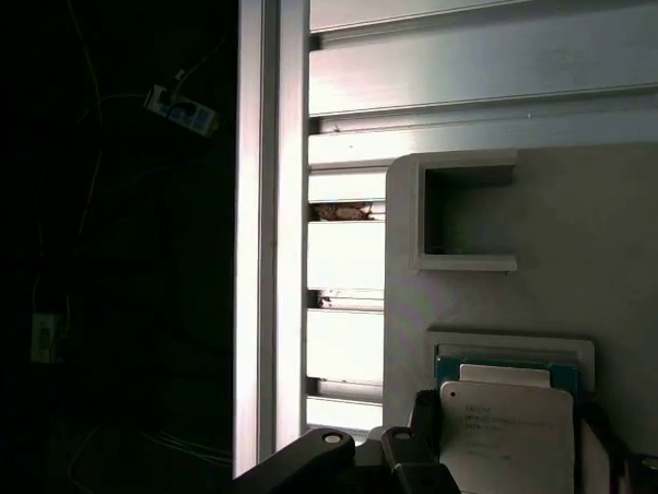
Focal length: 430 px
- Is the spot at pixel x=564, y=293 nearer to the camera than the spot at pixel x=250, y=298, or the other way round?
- the spot at pixel x=564, y=293
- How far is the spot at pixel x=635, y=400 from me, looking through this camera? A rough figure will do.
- 141 millimetres
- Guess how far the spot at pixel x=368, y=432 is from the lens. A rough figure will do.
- 169 millimetres
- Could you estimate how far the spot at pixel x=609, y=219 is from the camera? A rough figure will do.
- 145 millimetres
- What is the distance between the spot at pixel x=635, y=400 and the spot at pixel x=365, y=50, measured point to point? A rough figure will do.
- 160 millimetres
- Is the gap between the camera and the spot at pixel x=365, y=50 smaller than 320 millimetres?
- yes
